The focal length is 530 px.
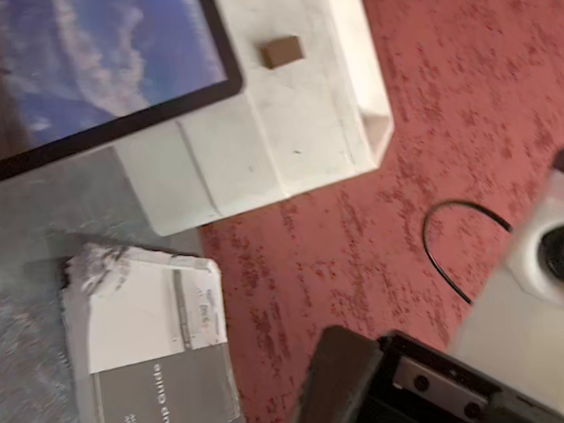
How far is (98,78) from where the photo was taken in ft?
1.11

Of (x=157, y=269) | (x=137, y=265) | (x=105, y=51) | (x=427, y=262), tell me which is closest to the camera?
(x=105, y=51)

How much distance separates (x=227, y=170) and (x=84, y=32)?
0.819ft

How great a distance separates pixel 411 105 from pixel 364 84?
86 millimetres

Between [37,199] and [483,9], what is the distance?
0.57 meters

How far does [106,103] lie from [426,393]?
253mm

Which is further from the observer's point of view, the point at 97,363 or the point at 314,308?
the point at 314,308

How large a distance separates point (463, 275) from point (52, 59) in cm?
54.0

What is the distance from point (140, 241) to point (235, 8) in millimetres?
238

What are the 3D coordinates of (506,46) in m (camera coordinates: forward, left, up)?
(0.675, -0.306, 0.210)

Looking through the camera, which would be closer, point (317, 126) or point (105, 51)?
point (105, 51)

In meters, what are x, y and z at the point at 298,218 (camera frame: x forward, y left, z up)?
(0.748, -0.029, -0.010)

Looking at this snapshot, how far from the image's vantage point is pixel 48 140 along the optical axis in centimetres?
34.0

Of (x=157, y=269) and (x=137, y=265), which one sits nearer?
(x=137, y=265)

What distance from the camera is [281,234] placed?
0.75m

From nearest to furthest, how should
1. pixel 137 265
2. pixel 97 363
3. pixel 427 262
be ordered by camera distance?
pixel 97 363 → pixel 137 265 → pixel 427 262

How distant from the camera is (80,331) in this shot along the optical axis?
0.44m

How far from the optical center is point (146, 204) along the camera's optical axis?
0.60 m

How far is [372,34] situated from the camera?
72.4 cm

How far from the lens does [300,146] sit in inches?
21.56

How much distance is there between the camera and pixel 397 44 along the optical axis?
71.5 centimetres

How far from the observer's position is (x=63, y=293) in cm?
44.6

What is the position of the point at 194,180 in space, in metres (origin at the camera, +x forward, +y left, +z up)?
(0.577, 0.085, 0.030)
